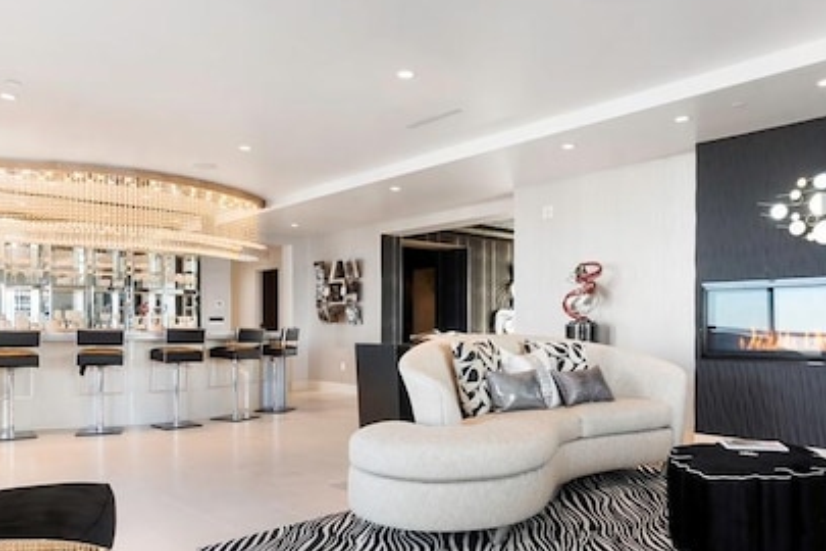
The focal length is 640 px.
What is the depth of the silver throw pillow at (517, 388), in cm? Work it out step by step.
Edge pixels: (488, 391), (542, 391)
Physical span ≈ 32.9 cm
Span in the image = 542 - 488 = 54 px
Distance from the camera = focal length × physical span / span in the image = 640 × 32.9 / 54 = 389.9 cm
